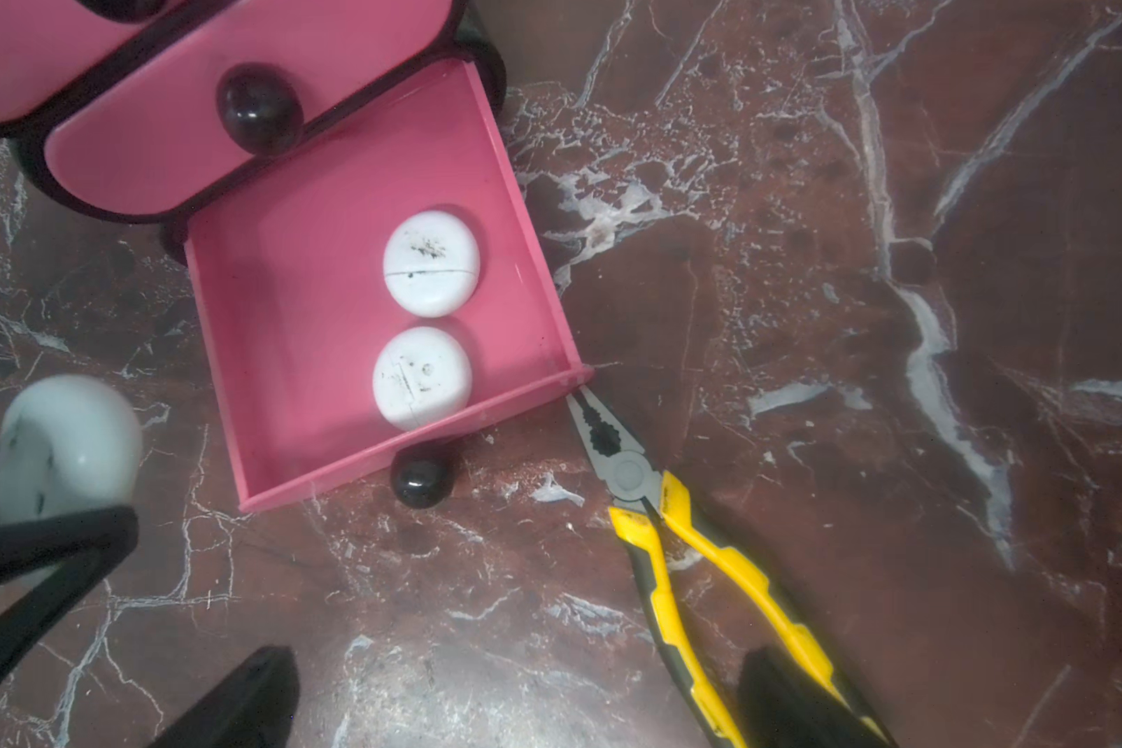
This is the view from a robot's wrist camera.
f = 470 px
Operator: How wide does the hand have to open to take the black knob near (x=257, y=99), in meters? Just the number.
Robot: 0.029
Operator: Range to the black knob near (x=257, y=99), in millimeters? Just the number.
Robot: 177
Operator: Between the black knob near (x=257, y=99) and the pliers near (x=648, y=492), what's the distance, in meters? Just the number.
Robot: 0.214
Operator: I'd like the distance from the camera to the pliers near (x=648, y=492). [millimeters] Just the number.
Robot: 207
